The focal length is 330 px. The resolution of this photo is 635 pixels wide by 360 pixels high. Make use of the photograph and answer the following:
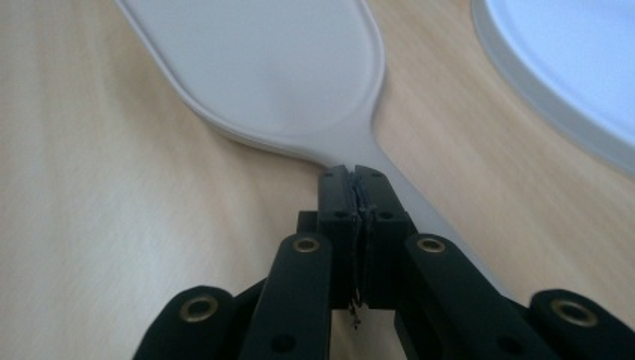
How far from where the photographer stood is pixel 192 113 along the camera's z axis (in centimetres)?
12.5

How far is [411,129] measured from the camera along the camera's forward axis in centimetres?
13.6

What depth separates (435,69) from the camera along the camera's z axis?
0.155 m

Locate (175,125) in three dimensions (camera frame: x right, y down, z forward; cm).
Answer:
(-5.6, -2.2, 12.9)

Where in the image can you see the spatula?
(276, 68)

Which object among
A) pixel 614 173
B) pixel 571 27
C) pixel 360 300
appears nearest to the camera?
pixel 360 300

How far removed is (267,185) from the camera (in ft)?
0.392

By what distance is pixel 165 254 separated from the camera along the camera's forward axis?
0.105m

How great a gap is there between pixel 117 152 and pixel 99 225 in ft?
0.096

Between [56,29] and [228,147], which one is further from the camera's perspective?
[56,29]

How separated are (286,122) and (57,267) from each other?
0.284 ft

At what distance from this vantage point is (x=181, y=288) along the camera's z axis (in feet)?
0.328

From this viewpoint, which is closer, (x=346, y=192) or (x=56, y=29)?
(x=346, y=192)

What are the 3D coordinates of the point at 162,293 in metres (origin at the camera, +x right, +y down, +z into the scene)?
(-0.047, 0.035, 0.099)

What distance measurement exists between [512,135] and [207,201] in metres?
0.127

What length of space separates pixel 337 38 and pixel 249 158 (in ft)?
0.259

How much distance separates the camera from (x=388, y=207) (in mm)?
79

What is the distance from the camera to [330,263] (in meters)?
0.065
